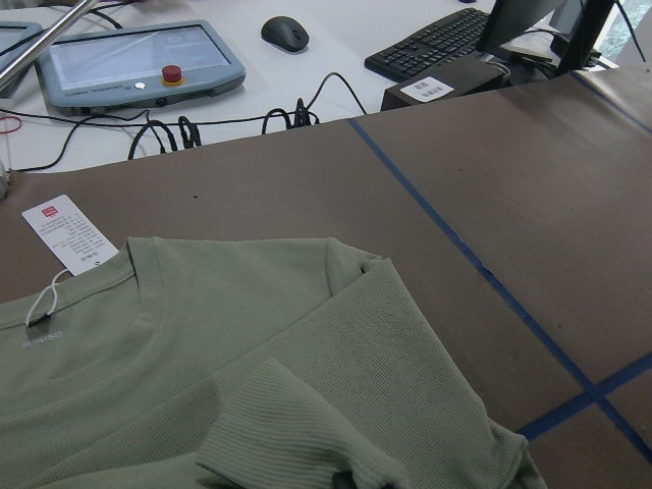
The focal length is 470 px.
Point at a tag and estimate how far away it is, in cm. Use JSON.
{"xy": [69, 234], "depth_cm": 41.1}
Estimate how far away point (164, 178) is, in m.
0.47
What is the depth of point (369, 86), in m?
0.86
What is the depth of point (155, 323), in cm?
35.9
